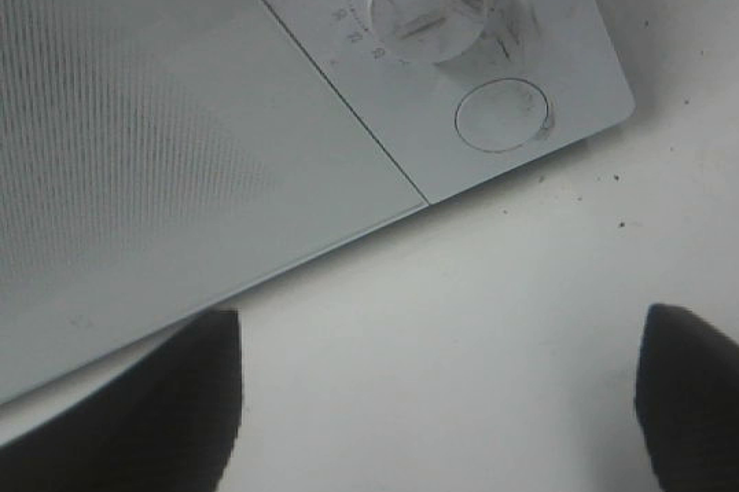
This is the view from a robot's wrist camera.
<question>Would you say the white microwave near (x=257, y=66) is less than 30 centimeters from the gripper's fingertips? Return a boolean.</question>
<answer>true</answer>
<question>Would you say the round button near (x=502, y=114) is less than 6 centimeters from the gripper's fingertips? Return a boolean.</question>
<answer>false</answer>
